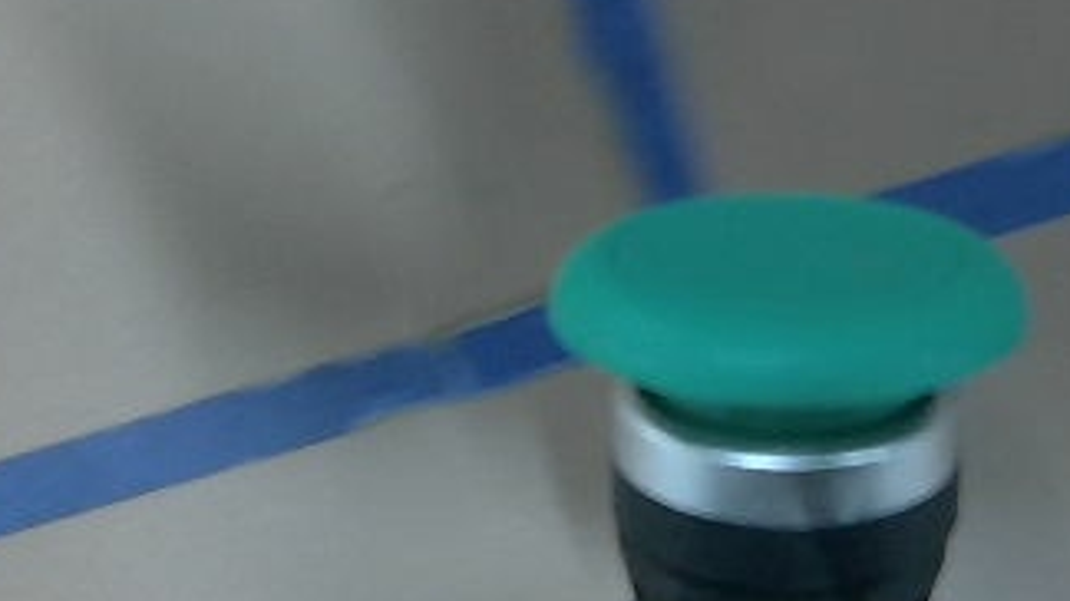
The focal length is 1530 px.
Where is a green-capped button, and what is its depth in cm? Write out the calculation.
Pixel: (787, 312)
Opposite edges: (549, 307), (1028, 307)
Span in the image = 1028 - 549 = 479 px
Actual span ≈ 4.5 cm
Distance from the camera = focal length · actual span / span in the image = 1530 · 4.5 / 479 = 14.4 cm
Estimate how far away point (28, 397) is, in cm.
20.7
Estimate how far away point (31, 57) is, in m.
0.195
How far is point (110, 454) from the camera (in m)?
0.208
